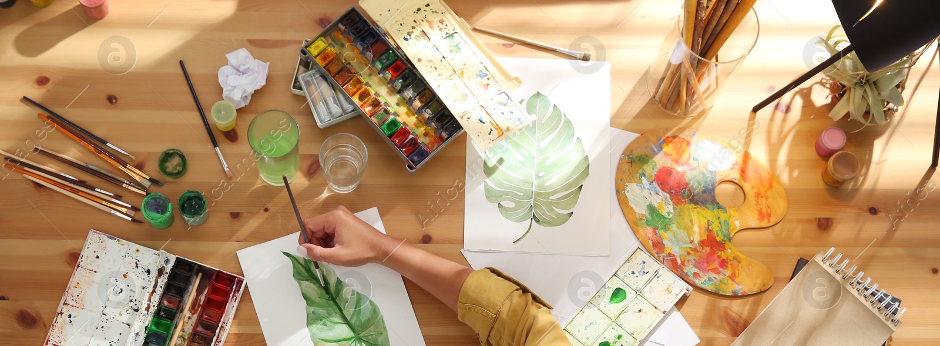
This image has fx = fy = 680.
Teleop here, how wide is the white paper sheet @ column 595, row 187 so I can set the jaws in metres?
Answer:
0.206 meters
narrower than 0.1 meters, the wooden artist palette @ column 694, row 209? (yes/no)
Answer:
No
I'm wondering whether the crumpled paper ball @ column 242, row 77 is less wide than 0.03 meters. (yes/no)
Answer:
No
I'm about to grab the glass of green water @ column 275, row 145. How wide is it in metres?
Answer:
0.066 meters
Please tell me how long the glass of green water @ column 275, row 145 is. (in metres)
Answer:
0.104 meters
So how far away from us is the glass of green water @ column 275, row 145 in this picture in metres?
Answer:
0.938 meters
